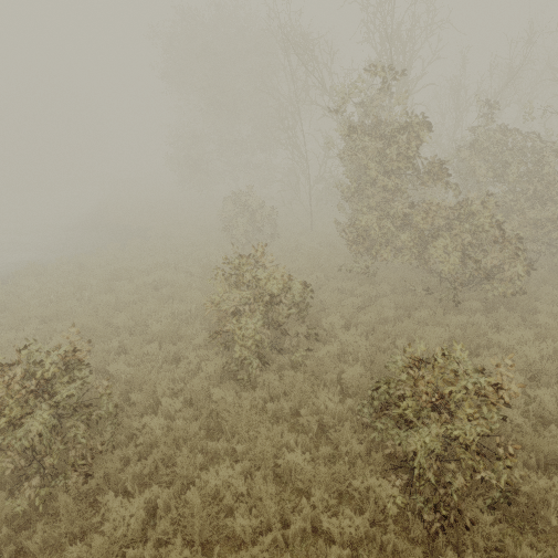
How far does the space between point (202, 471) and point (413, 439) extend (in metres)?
3.42

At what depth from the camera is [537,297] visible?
1021 cm

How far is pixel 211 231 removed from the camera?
2013cm

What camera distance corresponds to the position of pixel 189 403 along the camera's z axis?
288 inches

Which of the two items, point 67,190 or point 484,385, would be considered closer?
point 484,385

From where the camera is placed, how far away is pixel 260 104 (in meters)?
25.4

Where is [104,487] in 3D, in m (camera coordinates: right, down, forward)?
(-2.51, 2.99, 5.36)

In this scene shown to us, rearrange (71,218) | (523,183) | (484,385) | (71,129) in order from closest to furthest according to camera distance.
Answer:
(484,385)
(523,183)
(71,218)
(71,129)

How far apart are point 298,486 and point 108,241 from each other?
19656mm

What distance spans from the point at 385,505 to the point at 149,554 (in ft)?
10.1

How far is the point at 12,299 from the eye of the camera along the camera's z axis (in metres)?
12.3

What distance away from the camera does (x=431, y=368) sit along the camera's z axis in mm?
4791

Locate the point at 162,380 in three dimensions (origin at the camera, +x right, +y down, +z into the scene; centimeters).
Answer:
(-232, 202, 733)

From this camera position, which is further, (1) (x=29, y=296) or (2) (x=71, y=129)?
(2) (x=71, y=129)

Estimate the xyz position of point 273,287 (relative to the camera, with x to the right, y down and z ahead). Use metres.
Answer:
(-0.10, 0.16, 7.34)

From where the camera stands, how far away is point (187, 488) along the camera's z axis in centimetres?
555

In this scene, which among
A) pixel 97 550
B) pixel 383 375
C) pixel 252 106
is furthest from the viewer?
pixel 252 106

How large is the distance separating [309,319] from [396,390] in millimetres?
4365

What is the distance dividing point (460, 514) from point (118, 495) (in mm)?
4697

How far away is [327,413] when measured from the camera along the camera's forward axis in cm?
643

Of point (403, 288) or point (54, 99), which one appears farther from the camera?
point (54, 99)

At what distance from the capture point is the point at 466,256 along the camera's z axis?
30.9 ft
